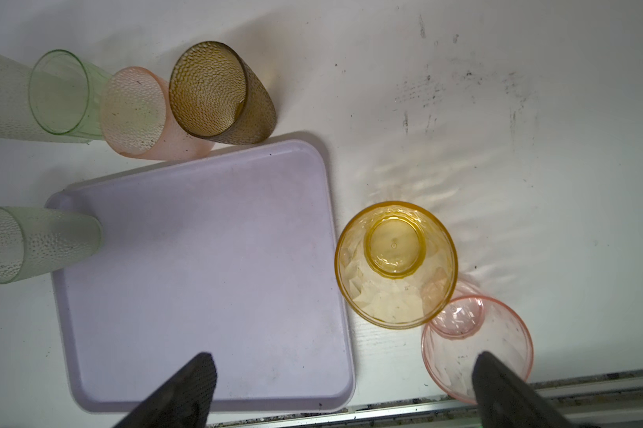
Suppose the gripper grabbed at its current spot and missed the short amber-brown tumbler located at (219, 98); from the camera's view, was the short amber-brown tumbler to the left or right of the miss? Answer in JSON. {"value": "left"}
In a 1x2 grid whose cells are indexed by decreasing x, which cell contains the short amber-brown tumbler, column 0 or column 1? Answer in JSON. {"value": "column 1"}
If the image is split into two equal columns numbered 0 and 1 from the left, which holds the lilac tray located at (209, 273), column 0 or column 1? Answer in JSON. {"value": "column 0"}
